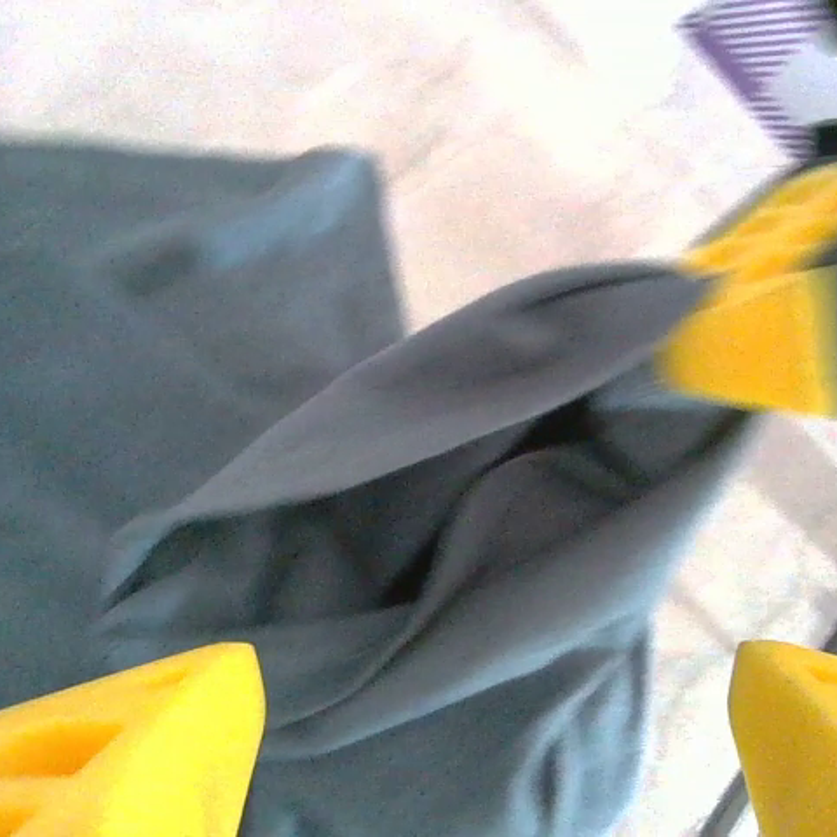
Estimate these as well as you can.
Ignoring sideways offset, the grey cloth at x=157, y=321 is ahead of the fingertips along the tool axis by 217 millimetres.
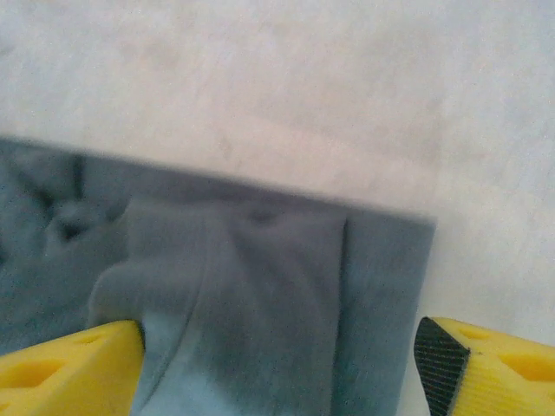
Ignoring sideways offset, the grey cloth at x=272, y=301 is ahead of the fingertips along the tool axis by 16 millimetres.
